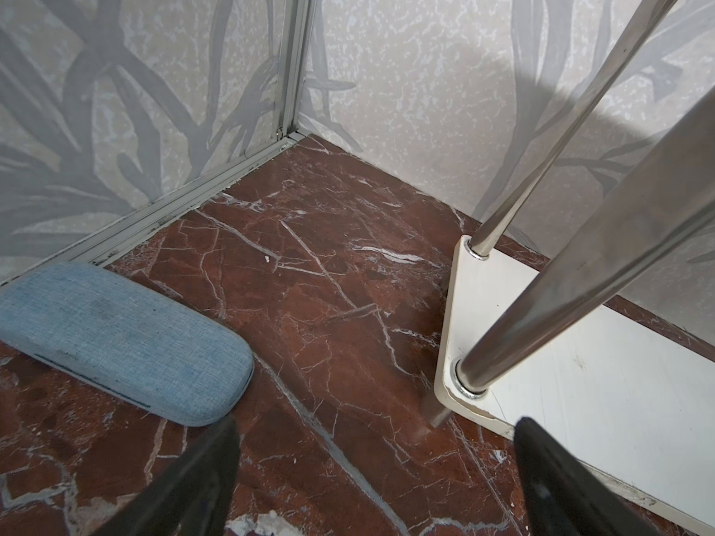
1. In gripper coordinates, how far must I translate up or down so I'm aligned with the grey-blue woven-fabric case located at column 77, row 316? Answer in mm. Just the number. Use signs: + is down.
27
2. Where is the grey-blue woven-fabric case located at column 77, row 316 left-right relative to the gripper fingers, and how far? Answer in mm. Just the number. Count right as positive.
-189
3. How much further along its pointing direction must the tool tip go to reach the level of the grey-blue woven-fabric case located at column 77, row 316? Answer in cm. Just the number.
9.9
